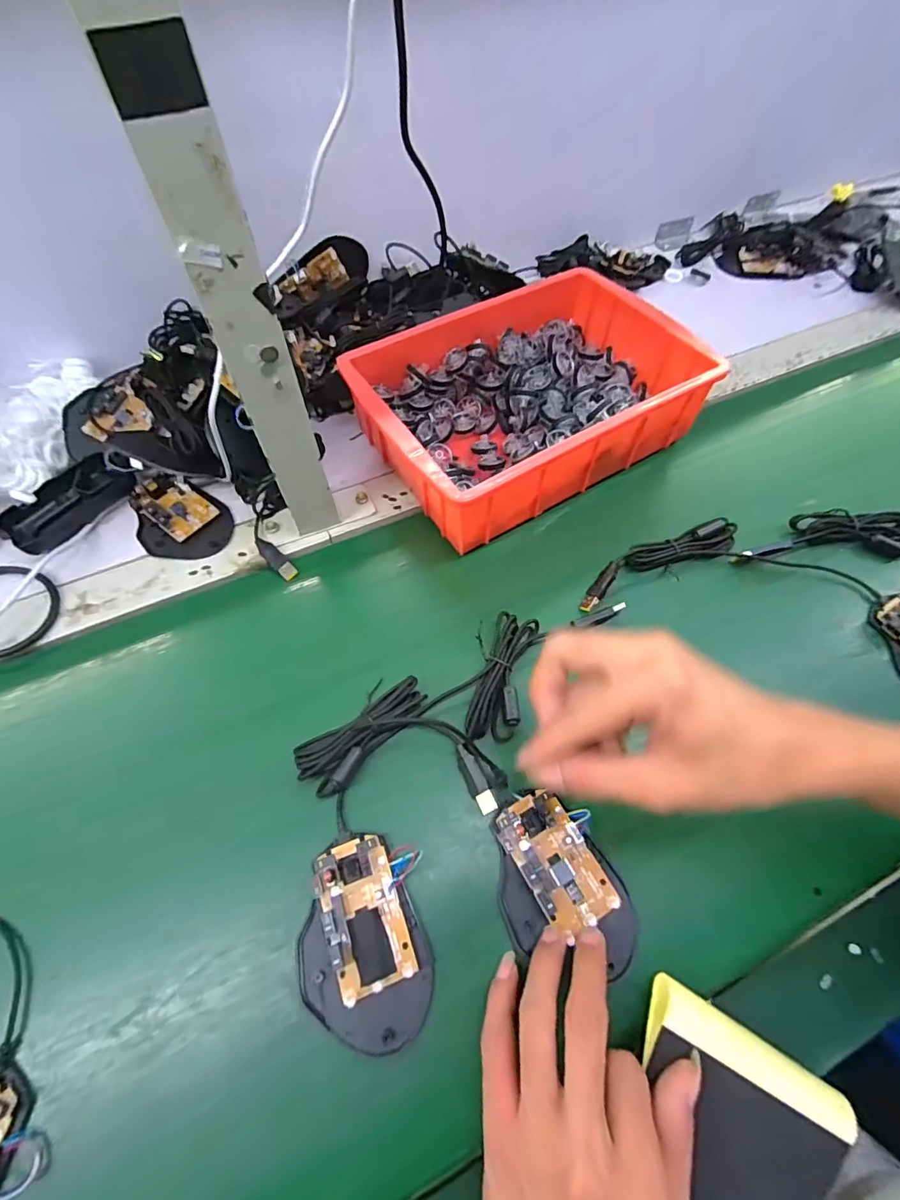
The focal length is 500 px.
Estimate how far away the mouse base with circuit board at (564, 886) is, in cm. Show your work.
Opposite edges: (547, 793), (610, 979)
Real span ≈ 12.1 cm
Span in the image = sqrt((610 - 547)^2 + (979 - 793)^2) = 196 px
Distance = focal length * real span / span in the image = 500 * 12.1 / 196 = 30.9 cm
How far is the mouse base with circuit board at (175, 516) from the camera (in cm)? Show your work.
Opposite edges: (137, 517), (234, 517)
Real span ≈ 8.6 cm
Span in the image = 234 - 137 = 97 px
Distance = focal length * real span / span in the image = 500 * 8.6 / 97 = 44.3 cm
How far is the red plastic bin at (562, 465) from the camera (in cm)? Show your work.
Opposite edges: (387, 463), (668, 315)
Real span ≈ 29.8 cm
Span in the image = sqrt((668 - 387)^2 + (463 - 315)^2) = 318 px
Distance = focal length * real span / span in the image = 500 * 29.8 / 318 = 46.9 cm
